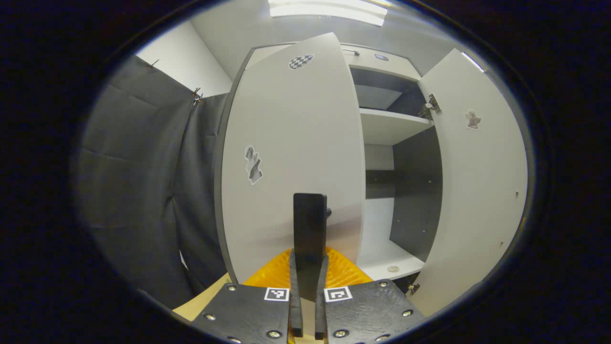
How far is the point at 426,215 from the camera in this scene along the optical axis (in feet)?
1.06

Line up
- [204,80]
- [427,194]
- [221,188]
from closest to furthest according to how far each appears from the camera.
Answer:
[221,188] → [427,194] → [204,80]

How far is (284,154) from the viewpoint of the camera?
212 millimetres

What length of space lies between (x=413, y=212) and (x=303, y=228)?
18.18 inches

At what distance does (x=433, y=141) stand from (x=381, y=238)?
0.48 metres

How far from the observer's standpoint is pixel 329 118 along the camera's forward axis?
0.18 metres

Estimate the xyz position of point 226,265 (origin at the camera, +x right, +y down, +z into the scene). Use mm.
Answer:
(-182, 245, 264)

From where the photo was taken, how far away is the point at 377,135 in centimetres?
44.4

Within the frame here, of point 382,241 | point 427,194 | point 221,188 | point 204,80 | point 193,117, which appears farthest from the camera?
point 204,80

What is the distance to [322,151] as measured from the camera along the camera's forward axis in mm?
184

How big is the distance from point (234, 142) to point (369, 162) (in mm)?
489

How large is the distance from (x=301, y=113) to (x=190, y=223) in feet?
3.23

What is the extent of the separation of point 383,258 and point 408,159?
0.40 meters

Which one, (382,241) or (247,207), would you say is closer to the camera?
(247,207)

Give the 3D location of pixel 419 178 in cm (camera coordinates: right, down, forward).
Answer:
(36.0, 1.6, 37.7)

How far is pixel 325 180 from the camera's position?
0.18m

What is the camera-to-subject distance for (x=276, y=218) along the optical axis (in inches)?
8.31

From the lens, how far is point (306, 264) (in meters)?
0.12

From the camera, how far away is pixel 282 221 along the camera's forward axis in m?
0.20

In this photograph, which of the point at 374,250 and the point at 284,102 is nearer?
the point at 284,102

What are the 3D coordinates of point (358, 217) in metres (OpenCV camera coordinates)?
(0.059, 0.053, 0.153)

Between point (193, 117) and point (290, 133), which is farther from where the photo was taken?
point (193, 117)

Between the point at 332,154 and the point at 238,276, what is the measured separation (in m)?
0.36
